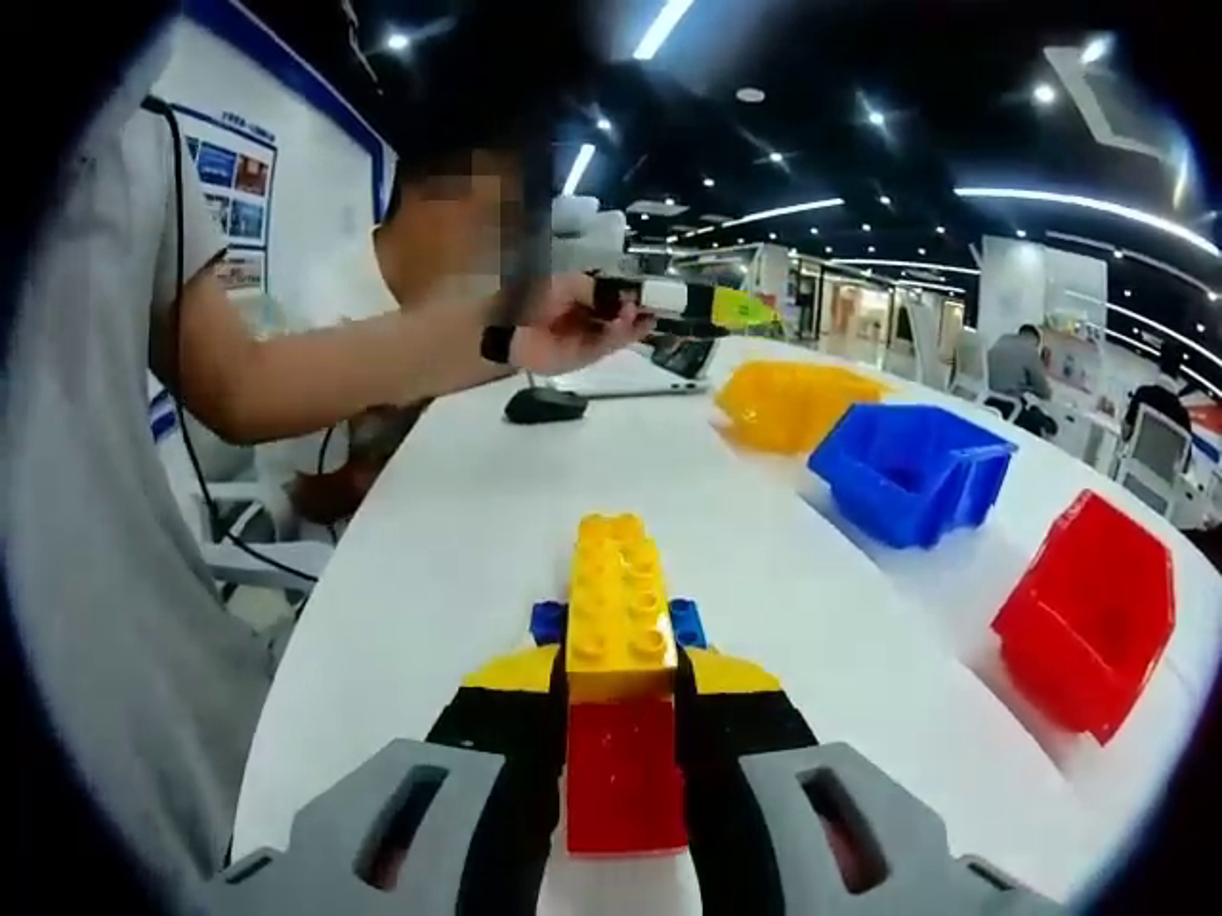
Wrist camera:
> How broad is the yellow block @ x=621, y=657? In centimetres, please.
About 3.1 cm across.
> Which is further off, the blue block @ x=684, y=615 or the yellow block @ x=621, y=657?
I think the blue block.
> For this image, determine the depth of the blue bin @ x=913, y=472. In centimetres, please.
Close to 32.0 cm.
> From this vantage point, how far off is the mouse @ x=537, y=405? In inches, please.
Looks like 18.0 in.
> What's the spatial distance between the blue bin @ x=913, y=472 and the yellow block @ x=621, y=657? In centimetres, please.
Roughly 36.3 cm.
